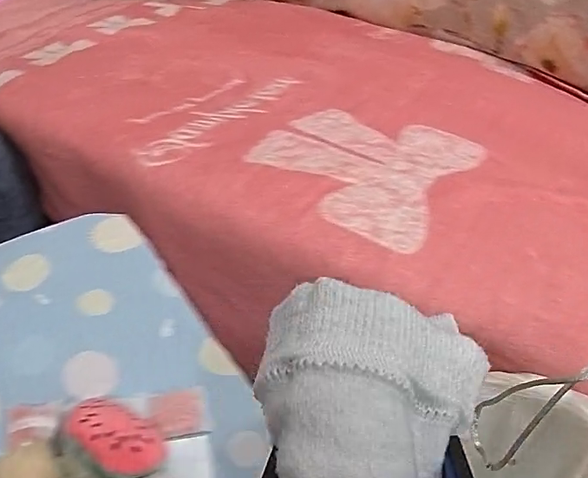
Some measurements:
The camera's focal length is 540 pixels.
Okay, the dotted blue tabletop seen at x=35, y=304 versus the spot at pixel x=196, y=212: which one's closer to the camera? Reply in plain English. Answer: When the dotted blue tabletop seen at x=35, y=304 and the spot at pixel x=196, y=212 are compared by distance to the camera, the closer is the dotted blue tabletop seen at x=35, y=304.
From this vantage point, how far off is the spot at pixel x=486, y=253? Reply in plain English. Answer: Relative to the camera, the spot at pixel x=486, y=253 sits at a depth of 50 cm.
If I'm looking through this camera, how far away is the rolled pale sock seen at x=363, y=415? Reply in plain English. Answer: Seen from the camera, the rolled pale sock seen at x=363, y=415 lies at a depth of 10 cm.
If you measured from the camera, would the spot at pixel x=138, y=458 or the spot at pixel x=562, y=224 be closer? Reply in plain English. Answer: Looking at the spot at pixel x=138, y=458 and the spot at pixel x=562, y=224, the camera sits closer to the spot at pixel x=138, y=458.
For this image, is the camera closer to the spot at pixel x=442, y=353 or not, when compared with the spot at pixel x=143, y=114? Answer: Yes
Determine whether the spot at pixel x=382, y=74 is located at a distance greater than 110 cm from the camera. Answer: No
